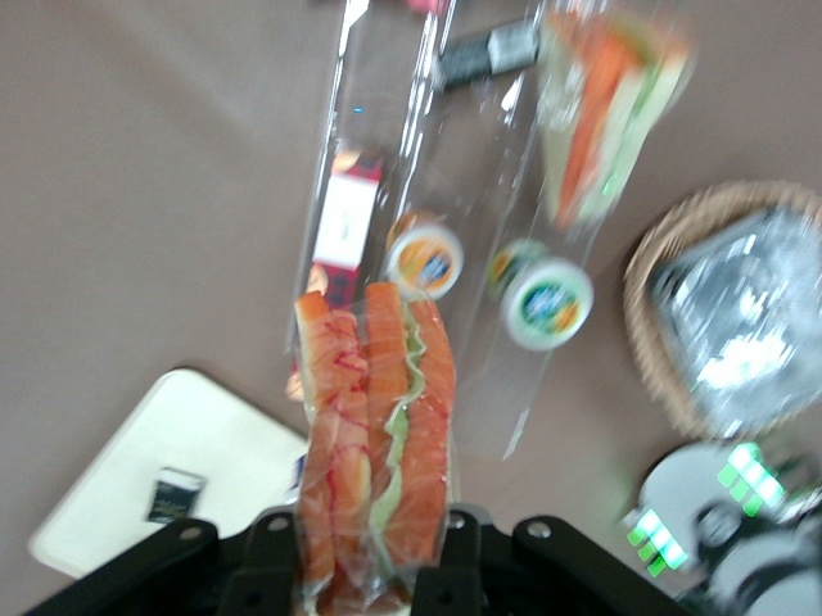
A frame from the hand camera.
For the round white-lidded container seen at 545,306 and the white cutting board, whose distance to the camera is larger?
It's the white cutting board.
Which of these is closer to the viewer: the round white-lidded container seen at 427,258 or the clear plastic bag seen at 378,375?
Going with the clear plastic bag.
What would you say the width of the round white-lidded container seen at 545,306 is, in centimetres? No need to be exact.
6cm wide.
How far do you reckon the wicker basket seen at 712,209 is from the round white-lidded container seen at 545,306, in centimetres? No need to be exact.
Just about 31cm.
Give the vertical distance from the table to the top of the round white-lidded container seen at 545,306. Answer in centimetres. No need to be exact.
Its top is 23cm up.
